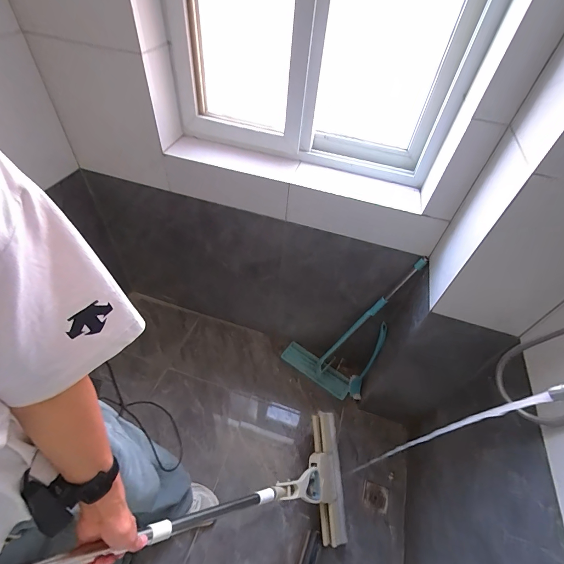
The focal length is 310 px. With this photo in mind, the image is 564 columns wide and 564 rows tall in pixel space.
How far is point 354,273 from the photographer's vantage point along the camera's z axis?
3.445ft

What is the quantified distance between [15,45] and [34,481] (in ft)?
3.407

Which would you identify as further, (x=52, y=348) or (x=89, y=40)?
(x=89, y=40)

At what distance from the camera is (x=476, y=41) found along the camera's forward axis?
31.73 inches

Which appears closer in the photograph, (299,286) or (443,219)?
(443,219)

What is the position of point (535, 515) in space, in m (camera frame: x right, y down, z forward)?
(0.481, 0.444, 0.596)

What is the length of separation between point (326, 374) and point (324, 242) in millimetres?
641

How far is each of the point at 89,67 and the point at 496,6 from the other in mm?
1013

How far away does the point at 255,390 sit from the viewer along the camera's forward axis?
132.7 centimetres

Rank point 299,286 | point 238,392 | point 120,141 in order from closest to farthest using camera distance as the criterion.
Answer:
point 120,141 < point 299,286 < point 238,392

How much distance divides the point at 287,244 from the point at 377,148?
404mm

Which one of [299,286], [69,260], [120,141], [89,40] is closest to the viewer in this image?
[69,260]

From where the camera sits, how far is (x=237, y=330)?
1434 millimetres

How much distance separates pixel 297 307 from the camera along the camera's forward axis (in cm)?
127.6

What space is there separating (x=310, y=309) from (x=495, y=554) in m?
0.824

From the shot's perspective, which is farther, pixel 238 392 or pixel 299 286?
pixel 238 392

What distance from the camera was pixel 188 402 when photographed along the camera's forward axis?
1273 millimetres

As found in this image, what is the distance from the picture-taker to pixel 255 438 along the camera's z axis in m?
1.212

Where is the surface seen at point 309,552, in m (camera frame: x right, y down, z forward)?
(0.084, 0.824, 0.955)

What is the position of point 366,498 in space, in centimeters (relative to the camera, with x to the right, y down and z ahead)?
(30.5, 77.9, 112.7)

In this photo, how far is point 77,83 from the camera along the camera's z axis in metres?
0.854

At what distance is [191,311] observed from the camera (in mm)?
1466

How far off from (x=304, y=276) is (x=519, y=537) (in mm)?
837
